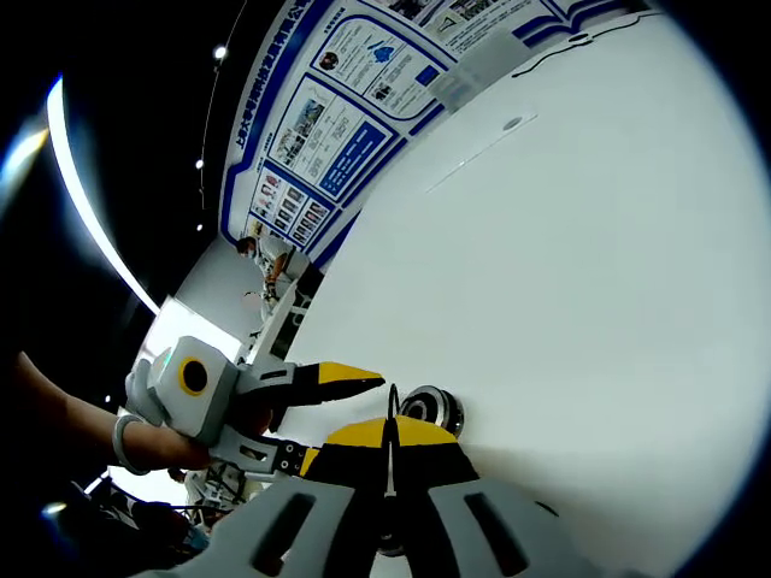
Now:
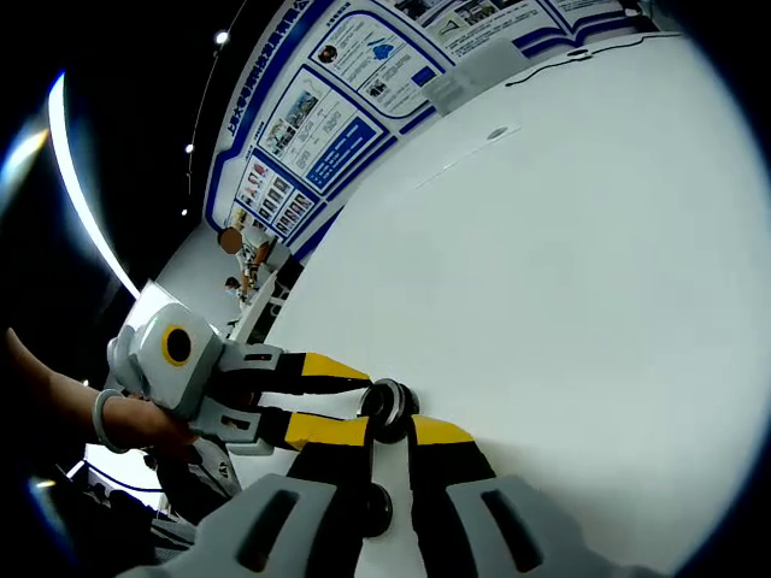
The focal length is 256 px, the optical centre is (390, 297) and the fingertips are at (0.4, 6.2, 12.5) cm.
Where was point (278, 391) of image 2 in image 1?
[297, 405]
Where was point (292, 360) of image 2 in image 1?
[307, 372]
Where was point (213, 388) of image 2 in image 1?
[232, 414]
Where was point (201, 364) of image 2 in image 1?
[219, 391]
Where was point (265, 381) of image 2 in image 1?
[283, 395]
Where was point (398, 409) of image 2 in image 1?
[442, 418]
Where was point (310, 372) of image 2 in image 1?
[326, 380]
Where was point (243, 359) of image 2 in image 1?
[260, 379]
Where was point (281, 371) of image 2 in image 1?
[298, 383]
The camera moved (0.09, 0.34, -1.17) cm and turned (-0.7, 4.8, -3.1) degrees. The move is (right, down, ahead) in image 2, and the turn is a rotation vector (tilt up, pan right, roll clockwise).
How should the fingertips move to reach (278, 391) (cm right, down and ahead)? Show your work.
Match in image 1: (297, 405)
Lens distortion: too large to triangulate
Depth by eye: about 17.6 cm
Right of the camera: about -8.7 cm
Down from the camera: about 7.4 cm
From the fingertips = (right, down, depth) - fingertips = (-8.7, 7.4, 17.6) - (0.4, 6.2, 12.5) = (-9.1, 1.2, 5.1) cm
Would the fingertips close on that exact spot? no
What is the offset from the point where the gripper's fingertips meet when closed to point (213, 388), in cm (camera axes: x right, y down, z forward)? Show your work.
Match in image 1: (232, 414)
Lens distortion: too large to triangulate
Depth by eye: about 15.9 cm
Right of the camera: about -14.1 cm
Down from the camera: about 7.3 cm
From the fingertips = (right, down, depth) - fingertips = (-14.1, 7.3, 15.9) - (0.4, 6.2, 12.5) = (-14.5, 1.1, 3.4) cm
Would the fingertips close on that exact spot? no
